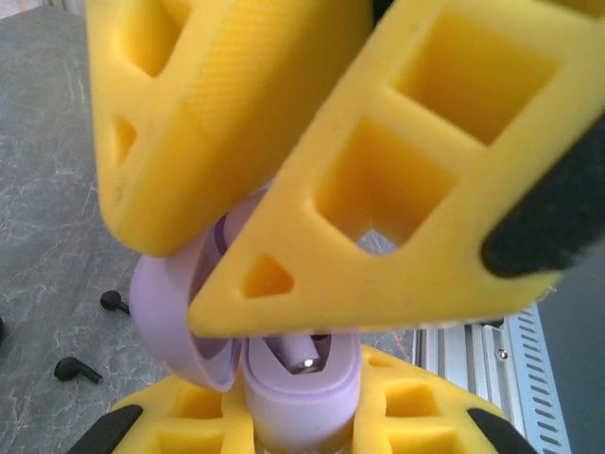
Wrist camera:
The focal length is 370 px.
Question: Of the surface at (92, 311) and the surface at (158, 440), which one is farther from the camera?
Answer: the surface at (92, 311)

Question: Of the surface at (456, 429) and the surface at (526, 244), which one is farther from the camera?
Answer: the surface at (456, 429)

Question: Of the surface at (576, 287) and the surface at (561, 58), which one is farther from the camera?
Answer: the surface at (576, 287)

